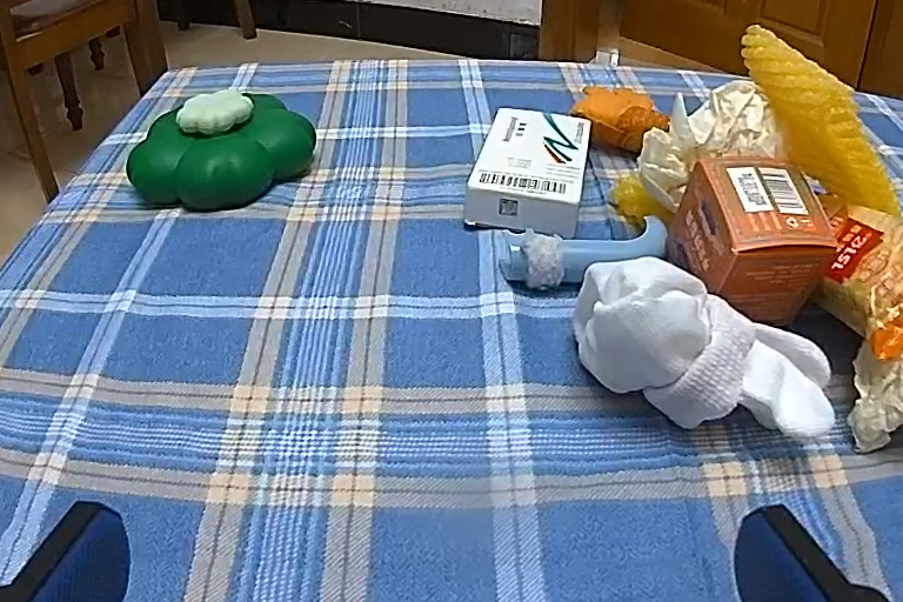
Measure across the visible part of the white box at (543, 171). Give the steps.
True span ≈ 4.9 cm
Edge pixels: (476, 163), (583, 177)
Apparent span = √((583 − 476)² + (177 − 163)²) = 108 px
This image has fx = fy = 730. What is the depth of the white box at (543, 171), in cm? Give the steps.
Depth = focal length × true span ÷ apparent span = 730 × 4.9 ÷ 108 = 33.1 cm
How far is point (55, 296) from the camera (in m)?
0.28
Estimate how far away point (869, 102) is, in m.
0.45
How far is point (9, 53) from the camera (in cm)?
109.9
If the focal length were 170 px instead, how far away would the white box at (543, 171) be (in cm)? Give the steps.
Depth = focal length × true span ÷ apparent span = 170 × 4.9 ÷ 108 = 7.7 cm
